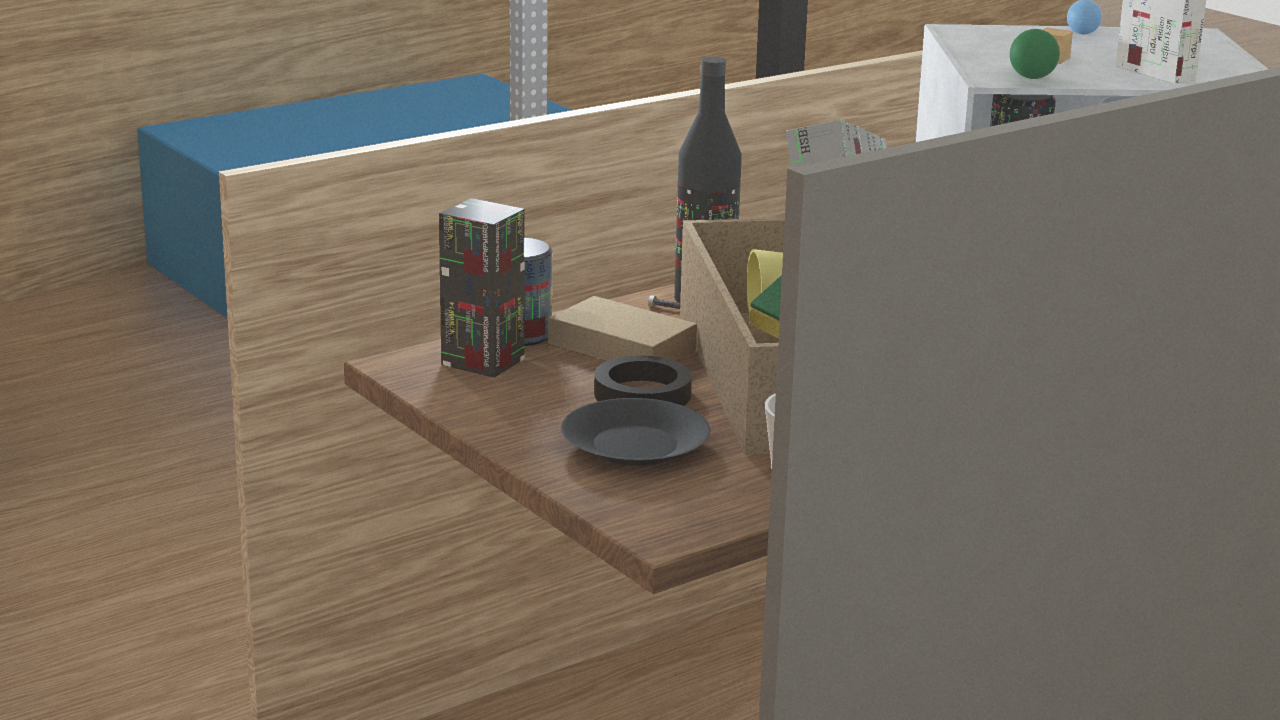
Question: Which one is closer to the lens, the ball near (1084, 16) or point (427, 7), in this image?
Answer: ball near (1084, 16)

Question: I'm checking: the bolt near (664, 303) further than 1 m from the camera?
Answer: Yes

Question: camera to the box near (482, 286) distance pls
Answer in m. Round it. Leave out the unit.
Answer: 2.2

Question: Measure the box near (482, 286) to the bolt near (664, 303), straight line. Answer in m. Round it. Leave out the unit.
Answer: 0.3

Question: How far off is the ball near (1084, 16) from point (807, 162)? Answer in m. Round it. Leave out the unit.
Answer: 0.6

